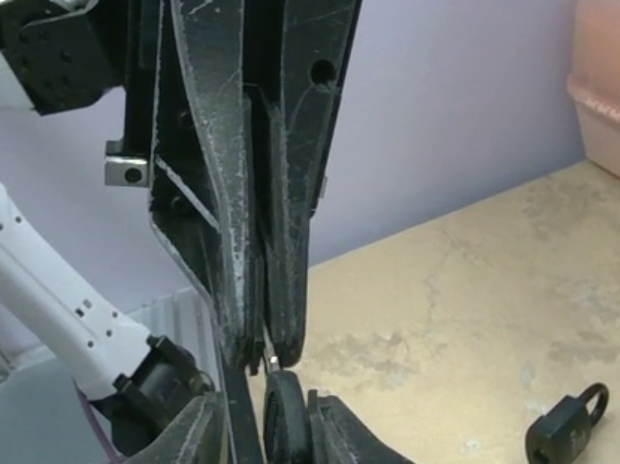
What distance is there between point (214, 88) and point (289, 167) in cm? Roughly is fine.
3 cm
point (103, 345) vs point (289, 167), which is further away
point (103, 345)
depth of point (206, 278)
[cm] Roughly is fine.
19 cm
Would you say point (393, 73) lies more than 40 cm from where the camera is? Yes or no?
yes
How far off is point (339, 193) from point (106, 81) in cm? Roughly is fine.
56 cm
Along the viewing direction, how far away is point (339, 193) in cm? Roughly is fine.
84 cm
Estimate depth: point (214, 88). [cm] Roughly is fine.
17 cm
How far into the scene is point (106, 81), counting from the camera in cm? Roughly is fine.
30 cm
